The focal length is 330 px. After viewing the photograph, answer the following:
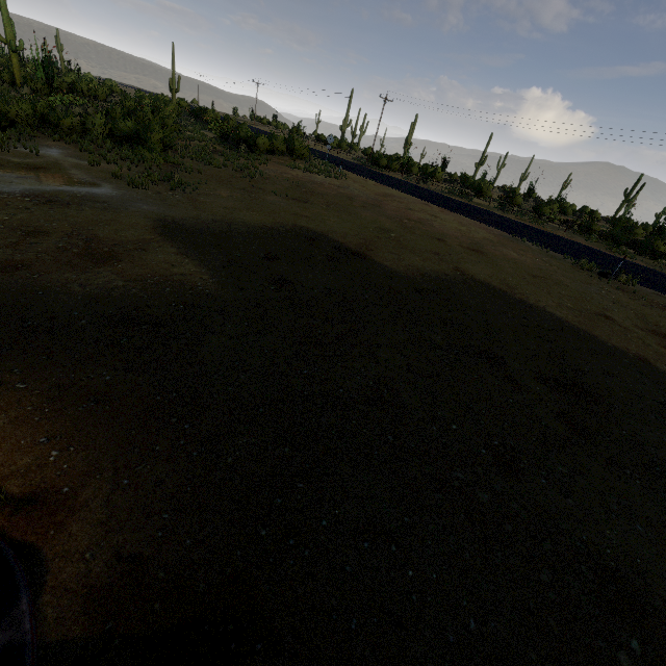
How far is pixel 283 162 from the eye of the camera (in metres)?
26.8

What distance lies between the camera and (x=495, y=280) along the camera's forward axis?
1180cm

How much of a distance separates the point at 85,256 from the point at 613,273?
67.2ft

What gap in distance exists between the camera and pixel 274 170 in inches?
913

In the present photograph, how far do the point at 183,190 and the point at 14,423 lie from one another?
12239mm

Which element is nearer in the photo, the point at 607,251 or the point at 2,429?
the point at 2,429

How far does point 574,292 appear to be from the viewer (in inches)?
499

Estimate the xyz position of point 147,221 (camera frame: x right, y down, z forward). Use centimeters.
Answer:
(-513, -309, 920)

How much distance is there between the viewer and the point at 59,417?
138 inches

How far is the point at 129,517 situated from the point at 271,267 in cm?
649

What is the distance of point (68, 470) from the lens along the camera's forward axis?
304 centimetres

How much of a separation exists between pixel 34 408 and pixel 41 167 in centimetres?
1317

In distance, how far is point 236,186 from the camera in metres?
16.2

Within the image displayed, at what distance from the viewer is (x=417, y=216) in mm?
19219

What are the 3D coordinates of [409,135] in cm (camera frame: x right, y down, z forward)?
(1342, -3461, 5844)

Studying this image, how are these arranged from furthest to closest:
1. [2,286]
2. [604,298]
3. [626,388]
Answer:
[604,298]
[626,388]
[2,286]

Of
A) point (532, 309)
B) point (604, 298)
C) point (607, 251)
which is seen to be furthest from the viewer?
point (607, 251)

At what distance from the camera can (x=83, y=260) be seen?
6684mm

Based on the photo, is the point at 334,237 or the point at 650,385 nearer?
the point at 650,385

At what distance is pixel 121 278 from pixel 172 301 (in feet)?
4.25

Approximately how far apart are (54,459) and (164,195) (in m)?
11.6

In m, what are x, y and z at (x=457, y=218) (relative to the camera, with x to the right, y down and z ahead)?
(8.10, -7.49, 21.70)

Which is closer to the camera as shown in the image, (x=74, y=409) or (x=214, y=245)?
(x=74, y=409)
